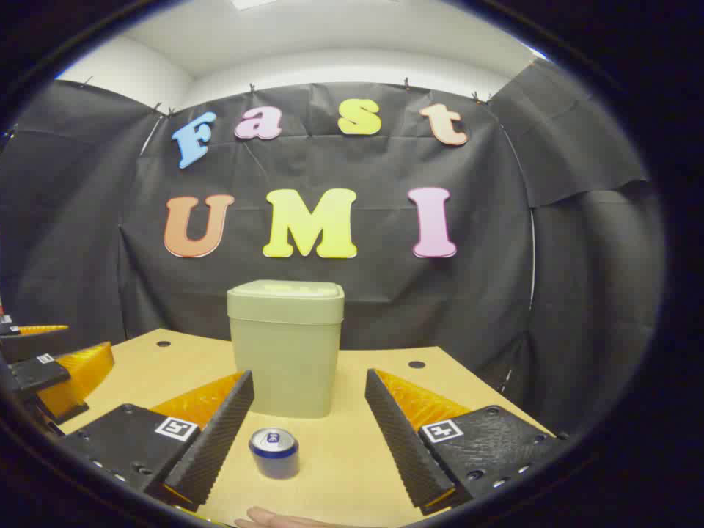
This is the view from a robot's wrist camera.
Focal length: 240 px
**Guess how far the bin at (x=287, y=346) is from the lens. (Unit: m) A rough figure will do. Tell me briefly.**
Looks like 0.36m.

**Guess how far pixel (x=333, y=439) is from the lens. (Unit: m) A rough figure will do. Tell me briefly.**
Looks like 0.31m.

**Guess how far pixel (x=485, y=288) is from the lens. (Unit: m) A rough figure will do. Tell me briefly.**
Looks like 0.82m.

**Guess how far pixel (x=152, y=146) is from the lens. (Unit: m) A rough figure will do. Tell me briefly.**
Looks like 0.74m.

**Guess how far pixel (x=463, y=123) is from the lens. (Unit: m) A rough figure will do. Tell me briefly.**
Looks like 0.81m.

